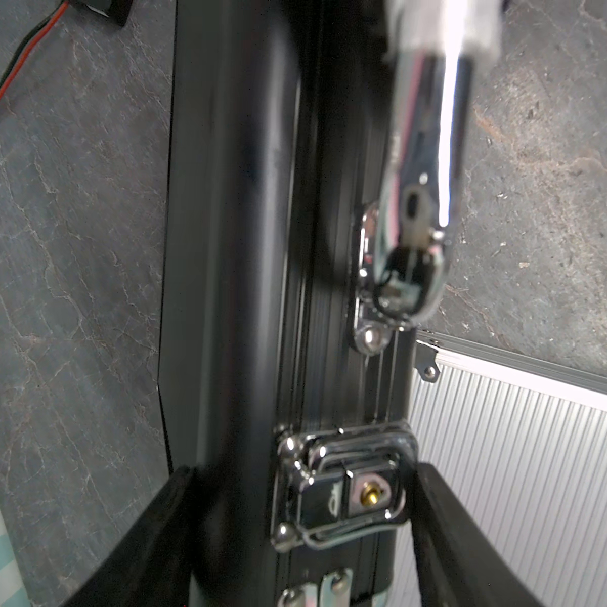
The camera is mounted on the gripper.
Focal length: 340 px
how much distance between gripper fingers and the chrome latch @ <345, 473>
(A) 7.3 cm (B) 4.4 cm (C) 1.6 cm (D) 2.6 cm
D
